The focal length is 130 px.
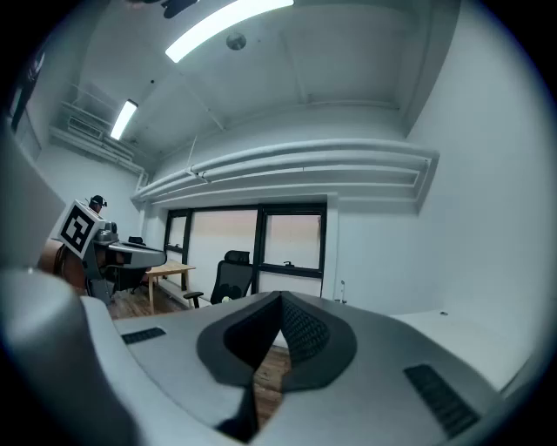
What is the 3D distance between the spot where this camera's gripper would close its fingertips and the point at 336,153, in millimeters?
1321

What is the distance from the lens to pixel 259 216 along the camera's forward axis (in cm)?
185.9

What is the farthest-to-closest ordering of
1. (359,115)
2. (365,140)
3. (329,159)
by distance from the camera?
(359,115), (329,159), (365,140)

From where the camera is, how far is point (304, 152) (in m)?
1.02

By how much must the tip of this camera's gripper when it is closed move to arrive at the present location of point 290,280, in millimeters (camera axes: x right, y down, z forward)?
(136, 667, 1584)

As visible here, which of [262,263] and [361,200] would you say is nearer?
[361,200]

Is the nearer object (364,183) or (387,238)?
(387,238)

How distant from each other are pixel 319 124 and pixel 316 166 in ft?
2.14

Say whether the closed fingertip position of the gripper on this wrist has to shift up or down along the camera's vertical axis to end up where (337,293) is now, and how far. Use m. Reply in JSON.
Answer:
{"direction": "down", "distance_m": 0.650}

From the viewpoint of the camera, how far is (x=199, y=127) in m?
1.76

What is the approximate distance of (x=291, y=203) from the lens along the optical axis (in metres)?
1.76

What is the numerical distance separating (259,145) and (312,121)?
75.9cm

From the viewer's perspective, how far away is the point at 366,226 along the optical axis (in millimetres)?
1234

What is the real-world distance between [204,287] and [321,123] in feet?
10.42

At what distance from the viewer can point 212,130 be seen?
1846 millimetres

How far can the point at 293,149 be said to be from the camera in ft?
3.33

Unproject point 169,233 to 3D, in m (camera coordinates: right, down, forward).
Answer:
(-2.702, 0.180, 2.633)

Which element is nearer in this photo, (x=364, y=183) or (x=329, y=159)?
(x=329, y=159)

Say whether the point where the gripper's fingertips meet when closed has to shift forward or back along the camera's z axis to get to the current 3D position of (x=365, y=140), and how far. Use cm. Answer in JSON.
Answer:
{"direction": "forward", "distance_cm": 71.5}

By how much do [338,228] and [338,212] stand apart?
0.17 metres

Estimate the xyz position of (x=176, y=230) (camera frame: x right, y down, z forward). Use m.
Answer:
(-2.401, 0.091, 2.563)

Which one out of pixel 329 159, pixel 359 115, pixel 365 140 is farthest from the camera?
pixel 359 115

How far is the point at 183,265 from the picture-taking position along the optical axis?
187.6cm

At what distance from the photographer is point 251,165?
1.32 metres

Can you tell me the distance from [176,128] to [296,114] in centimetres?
214.0

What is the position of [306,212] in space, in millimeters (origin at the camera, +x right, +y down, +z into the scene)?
(344, -188, 1702)

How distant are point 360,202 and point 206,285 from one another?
2719mm
